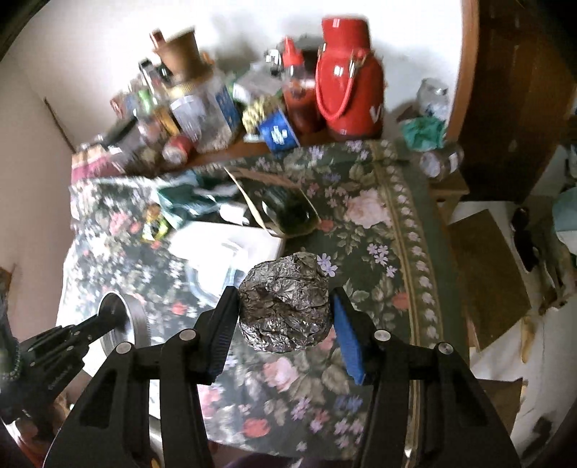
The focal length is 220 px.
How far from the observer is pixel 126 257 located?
322mm

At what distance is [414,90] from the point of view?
1.593 ft

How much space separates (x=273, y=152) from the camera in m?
0.326

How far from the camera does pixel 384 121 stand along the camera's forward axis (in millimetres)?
322

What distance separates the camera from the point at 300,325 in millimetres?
101

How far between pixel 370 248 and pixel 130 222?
0.419 m

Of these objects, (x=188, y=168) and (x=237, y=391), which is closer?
(x=237, y=391)

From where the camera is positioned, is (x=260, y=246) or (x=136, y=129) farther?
(x=136, y=129)

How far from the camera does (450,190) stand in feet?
1.717

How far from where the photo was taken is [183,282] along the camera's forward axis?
26.7cm

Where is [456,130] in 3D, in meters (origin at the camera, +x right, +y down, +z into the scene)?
(0.636, -0.394, 0.552)

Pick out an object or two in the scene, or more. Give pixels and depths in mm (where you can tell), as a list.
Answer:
- dark wooden door [516, 89]
- red thermos [350, 79]: 217 mm
- blue tin [280, 133]: 296 mm
- cardboard sleeve [289, 212]: 226 mm

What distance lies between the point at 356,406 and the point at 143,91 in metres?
0.733

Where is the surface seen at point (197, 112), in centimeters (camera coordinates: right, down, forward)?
(-14.7, -22.0, 32.4)

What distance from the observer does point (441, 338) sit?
0.160m

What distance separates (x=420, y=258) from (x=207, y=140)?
404mm

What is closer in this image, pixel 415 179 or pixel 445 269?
pixel 445 269

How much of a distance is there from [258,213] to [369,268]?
12.8cm
